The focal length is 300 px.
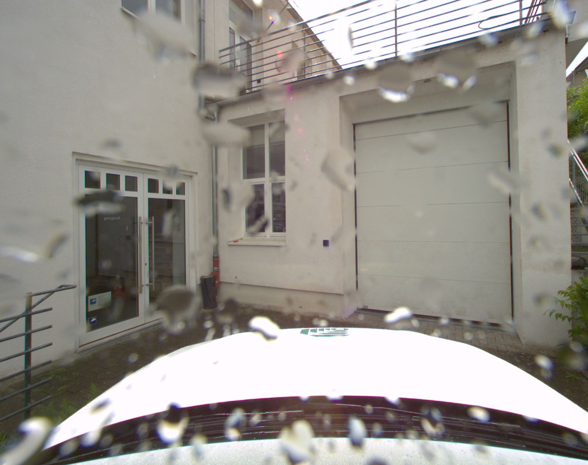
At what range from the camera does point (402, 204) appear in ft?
16.4

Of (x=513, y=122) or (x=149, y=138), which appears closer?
(x=513, y=122)

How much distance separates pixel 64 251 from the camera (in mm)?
4091

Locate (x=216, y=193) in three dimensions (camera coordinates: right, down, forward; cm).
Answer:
(-153, -79, 611)

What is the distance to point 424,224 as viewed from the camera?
4.82 meters

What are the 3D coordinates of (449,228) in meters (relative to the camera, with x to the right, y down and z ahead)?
(2.55, -0.05, 4.63)

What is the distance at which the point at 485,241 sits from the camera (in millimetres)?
4413

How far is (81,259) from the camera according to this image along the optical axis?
434cm

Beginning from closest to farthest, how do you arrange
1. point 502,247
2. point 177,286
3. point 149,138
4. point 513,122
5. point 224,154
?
1. point 513,122
2. point 502,247
3. point 149,138
4. point 224,154
5. point 177,286

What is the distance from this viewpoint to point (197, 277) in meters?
5.98

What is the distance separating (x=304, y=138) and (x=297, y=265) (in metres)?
2.21

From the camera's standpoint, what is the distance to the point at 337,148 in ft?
15.8

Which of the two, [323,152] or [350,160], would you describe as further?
[350,160]

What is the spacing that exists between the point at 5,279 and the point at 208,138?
3764 millimetres

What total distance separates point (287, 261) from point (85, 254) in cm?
289

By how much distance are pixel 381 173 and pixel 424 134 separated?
95 centimetres

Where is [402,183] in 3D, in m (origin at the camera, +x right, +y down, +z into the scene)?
(1.91, -0.84, 5.01)

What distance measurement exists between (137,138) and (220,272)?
2.75 m

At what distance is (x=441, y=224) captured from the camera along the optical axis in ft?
15.4

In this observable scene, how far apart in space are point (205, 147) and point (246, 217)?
5.22 ft

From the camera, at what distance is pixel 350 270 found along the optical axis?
5.29 m

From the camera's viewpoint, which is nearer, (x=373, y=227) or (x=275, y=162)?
(x=373, y=227)

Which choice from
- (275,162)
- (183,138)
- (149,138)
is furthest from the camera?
(275,162)
